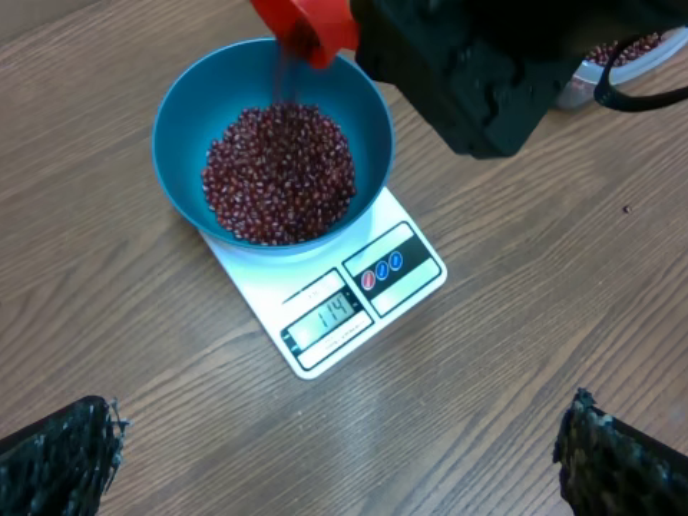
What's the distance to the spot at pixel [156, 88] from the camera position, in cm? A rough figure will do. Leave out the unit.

45

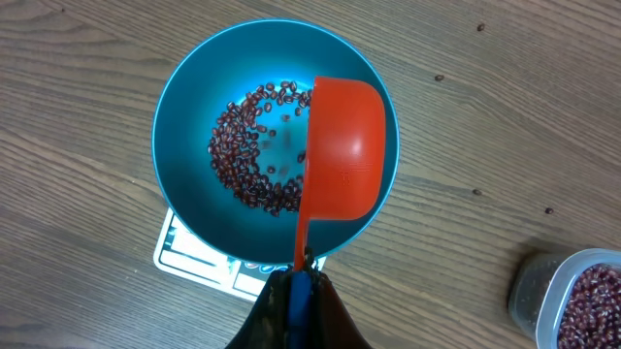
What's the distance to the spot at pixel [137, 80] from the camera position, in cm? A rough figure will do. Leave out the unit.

30

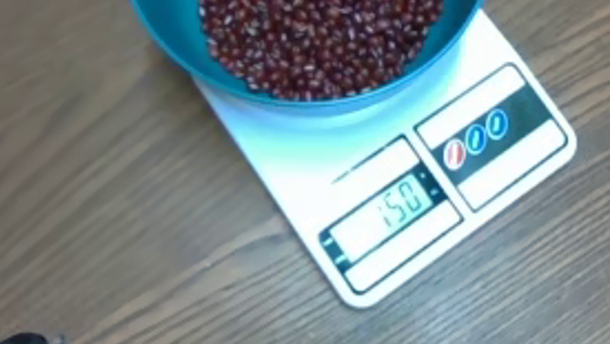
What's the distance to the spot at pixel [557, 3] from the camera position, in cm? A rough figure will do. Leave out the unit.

41

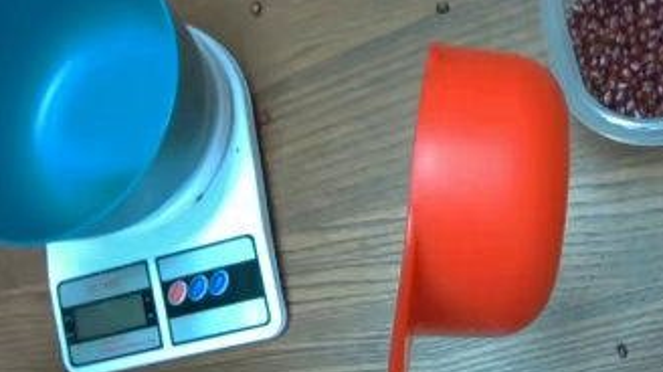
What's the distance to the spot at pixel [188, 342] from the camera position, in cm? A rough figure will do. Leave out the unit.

41

